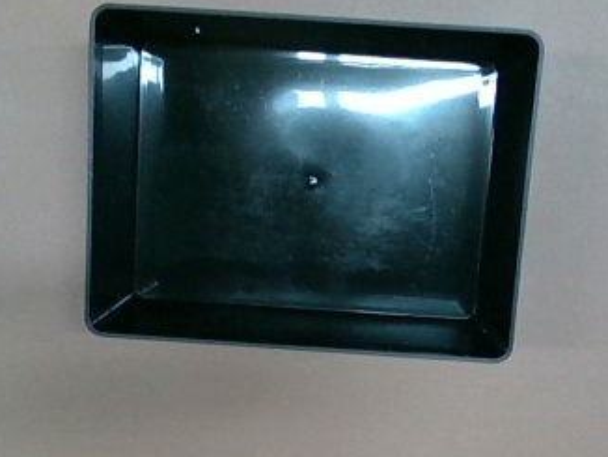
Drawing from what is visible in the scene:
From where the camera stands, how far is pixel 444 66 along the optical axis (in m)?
0.611

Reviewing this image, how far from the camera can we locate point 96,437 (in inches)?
25.99

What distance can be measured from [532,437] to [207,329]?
310mm

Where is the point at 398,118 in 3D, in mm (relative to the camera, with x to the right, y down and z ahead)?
(80, -93, 619)

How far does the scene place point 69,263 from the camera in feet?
2.123

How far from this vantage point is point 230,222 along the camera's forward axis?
63.5 cm

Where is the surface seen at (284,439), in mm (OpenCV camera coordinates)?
(-18, 193, 652)

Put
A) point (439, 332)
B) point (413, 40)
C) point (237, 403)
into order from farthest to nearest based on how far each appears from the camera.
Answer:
1. point (237, 403)
2. point (439, 332)
3. point (413, 40)

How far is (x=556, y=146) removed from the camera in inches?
24.25

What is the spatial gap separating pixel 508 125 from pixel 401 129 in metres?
0.090

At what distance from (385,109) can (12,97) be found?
32.1 cm

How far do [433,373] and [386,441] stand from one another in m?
0.075

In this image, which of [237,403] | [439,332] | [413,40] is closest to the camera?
[413,40]

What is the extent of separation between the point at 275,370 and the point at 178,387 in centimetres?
9.0

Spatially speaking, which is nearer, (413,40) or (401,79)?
(413,40)

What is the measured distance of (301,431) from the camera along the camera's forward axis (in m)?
0.650

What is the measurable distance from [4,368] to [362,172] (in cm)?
37.0

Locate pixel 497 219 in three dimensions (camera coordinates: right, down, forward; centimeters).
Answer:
(16.0, -0.7, 59.5)

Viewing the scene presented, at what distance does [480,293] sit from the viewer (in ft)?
2.029

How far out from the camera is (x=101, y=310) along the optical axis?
0.574 m

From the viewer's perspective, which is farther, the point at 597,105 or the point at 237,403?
the point at 237,403

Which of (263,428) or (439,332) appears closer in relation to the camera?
(439,332)

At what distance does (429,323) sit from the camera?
0.617m
